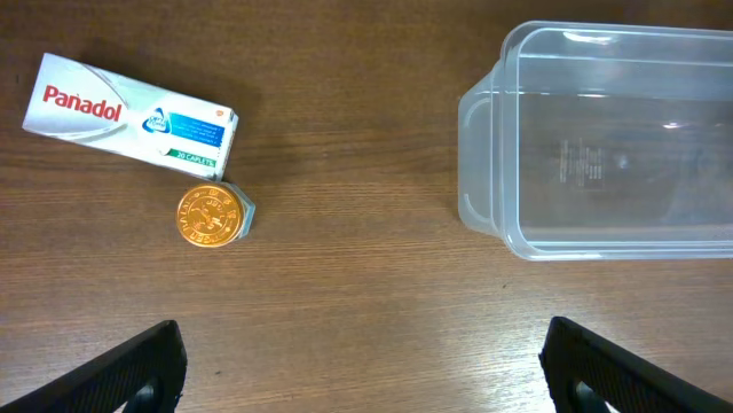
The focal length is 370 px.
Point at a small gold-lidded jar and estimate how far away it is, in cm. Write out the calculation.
Pixel: (214, 212)
Endpoints: (215, 184), (215, 246)
Apparent span = 246 - 184 = 62 px
Actual span: about 3.8 cm
Depth = focal length * actual span / apparent span = 370 * 3.8 / 62 = 22.7 cm
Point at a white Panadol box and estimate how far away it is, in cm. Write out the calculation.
Pixel: (97, 109)
Endpoints: (121, 154), (142, 82)
Apparent span = sqrt((142 - 121)^2 + (154 - 82)^2) = 75 px
Actual span: about 4.9 cm
Depth = focal length * actual span / apparent span = 370 * 4.9 / 75 = 24.2 cm
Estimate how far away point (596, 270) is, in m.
0.319
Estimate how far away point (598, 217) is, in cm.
31.8
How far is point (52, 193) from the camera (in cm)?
26.1
